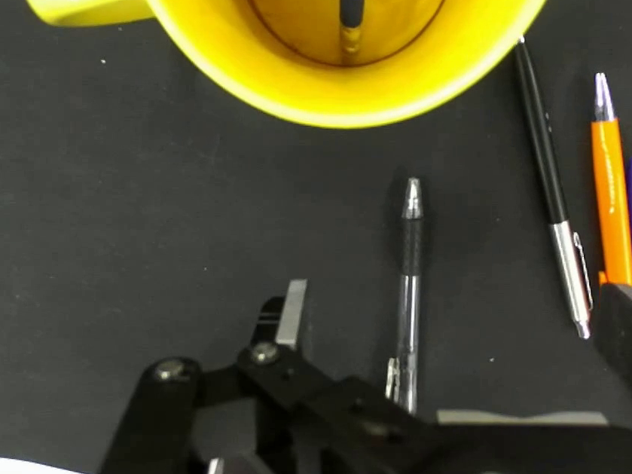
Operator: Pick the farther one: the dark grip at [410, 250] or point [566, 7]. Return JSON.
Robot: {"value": "dark grip at [410, 250]"}
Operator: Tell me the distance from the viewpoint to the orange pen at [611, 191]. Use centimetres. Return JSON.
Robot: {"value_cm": 19.3}
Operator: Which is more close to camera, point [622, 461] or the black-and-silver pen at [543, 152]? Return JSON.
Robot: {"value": "point [622, 461]"}
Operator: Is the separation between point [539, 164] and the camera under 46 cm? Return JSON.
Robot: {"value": true}
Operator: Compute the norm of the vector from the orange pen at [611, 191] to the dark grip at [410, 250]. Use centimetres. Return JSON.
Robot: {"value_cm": 8.1}
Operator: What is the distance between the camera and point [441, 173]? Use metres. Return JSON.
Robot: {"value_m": 0.203}
